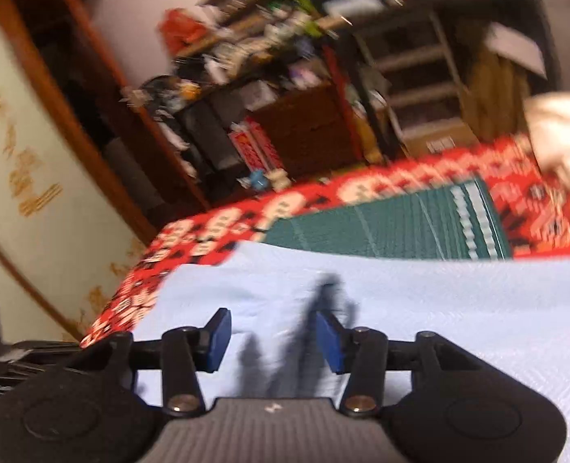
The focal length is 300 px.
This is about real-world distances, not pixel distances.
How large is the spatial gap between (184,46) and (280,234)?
171.3cm

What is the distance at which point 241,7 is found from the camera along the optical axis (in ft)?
4.54

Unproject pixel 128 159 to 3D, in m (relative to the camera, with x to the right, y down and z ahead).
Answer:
(-1.454, -0.683, 2.510)

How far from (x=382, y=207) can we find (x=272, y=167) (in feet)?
5.19

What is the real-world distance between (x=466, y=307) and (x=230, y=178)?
2.09 metres

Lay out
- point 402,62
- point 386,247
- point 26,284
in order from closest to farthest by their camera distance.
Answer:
1. point 386,247
2. point 26,284
3. point 402,62

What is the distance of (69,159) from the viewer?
4.100 feet

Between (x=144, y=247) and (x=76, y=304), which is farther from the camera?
(x=144, y=247)

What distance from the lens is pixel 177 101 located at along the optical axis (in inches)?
68.63

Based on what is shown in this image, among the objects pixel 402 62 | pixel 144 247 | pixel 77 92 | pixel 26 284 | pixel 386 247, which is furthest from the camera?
pixel 77 92

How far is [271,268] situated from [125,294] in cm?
34.8

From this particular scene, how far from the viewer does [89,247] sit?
1305mm

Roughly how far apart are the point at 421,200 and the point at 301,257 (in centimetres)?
15.8

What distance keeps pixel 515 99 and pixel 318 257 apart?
1.29 m

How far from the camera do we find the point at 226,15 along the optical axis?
1.45 metres

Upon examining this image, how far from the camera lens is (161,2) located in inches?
58.28

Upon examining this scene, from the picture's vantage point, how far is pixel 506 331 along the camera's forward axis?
0.503 ft

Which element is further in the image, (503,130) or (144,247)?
(144,247)

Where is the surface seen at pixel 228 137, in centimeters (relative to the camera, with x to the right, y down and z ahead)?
(-41.5, -70.3, 216.2)

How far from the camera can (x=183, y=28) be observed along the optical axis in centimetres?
147.3

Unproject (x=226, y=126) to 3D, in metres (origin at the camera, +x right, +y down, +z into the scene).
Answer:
(-0.422, -0.766, 2.087)

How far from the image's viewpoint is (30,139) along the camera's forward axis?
1.06 metres

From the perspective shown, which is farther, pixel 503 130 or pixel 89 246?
pixel 89 246
